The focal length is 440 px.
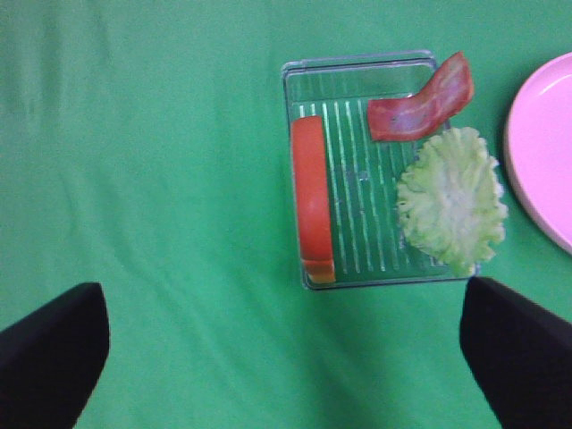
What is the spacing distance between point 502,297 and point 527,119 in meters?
0.352

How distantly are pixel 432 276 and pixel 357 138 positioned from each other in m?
0.139

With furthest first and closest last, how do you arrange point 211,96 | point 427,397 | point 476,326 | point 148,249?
point 211,96
point 148,249
point 427,397
point 476,326

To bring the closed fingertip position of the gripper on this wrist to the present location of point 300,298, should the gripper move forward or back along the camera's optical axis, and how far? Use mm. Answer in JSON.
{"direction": "forward", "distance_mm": 251}

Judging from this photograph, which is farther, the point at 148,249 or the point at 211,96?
the point at 211,96

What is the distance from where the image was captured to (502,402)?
10.4 centimetres

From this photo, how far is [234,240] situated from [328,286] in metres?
0.090

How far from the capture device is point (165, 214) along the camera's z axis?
0.391 metres

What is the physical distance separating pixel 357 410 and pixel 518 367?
0.284m

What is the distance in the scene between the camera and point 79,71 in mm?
429

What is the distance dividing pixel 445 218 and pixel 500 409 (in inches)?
10.86

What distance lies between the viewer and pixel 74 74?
0.429 meters

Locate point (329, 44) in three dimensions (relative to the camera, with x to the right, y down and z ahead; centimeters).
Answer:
(4.5, -15.0, 44.0)

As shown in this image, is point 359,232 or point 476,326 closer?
point 476,326

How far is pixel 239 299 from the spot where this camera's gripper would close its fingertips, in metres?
0.260

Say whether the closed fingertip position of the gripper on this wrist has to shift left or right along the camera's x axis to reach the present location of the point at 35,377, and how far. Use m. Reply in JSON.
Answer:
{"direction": "left", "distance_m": 0.049}

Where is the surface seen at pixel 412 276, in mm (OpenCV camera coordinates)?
(109, 70, 376)

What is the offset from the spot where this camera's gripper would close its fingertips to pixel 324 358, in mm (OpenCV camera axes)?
(33, 101, 238)

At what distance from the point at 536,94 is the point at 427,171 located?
131 mm

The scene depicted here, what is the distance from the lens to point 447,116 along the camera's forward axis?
1.176 feet

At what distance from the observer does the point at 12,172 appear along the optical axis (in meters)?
0.401

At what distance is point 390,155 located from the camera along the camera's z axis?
406mm

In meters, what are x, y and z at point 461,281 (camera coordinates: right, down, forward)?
(0.150, 0.074, 0.375)

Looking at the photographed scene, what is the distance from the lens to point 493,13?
0.450 m

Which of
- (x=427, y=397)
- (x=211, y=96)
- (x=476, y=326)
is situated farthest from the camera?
(x=211, y=96)

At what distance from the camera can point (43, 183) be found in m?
0.398

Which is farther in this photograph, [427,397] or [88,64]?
[88,64]
